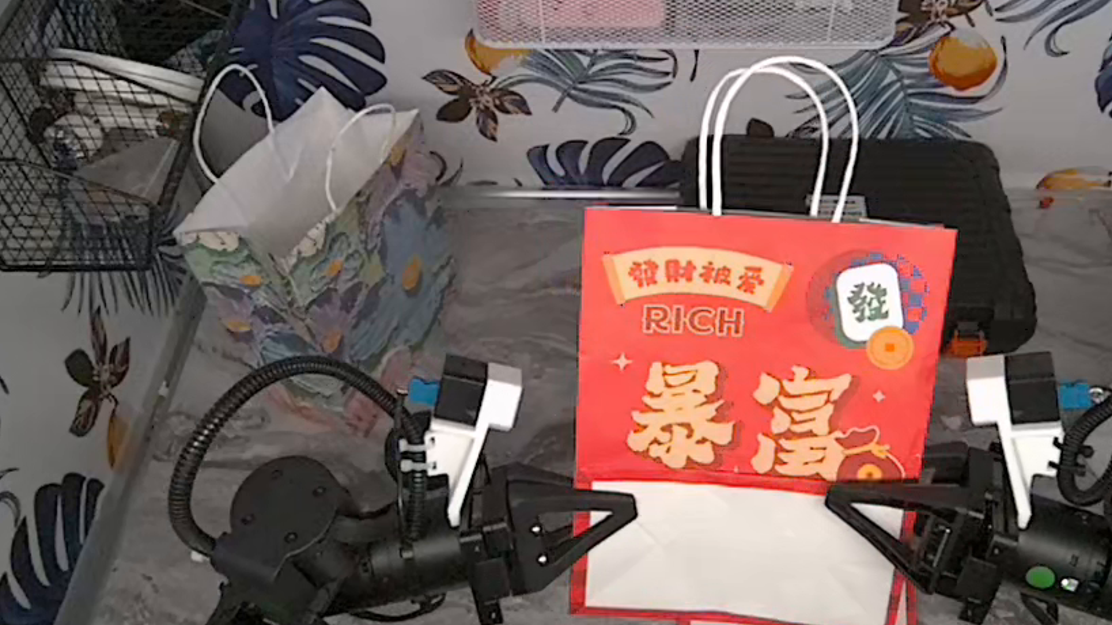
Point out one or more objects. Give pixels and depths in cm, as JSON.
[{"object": "floral paper bag", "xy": [328, 219], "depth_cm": 85.7}]
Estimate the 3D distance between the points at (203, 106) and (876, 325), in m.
0.58
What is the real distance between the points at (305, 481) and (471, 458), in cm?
9.1
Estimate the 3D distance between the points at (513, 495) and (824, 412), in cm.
19.0
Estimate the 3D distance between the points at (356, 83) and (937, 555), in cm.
87.0
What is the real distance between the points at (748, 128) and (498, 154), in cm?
30.7
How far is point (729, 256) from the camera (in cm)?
57.6
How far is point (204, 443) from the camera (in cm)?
47.4
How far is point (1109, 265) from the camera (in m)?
1.18
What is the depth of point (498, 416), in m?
0.58
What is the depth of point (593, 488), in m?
0.62
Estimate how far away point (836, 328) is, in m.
0.59
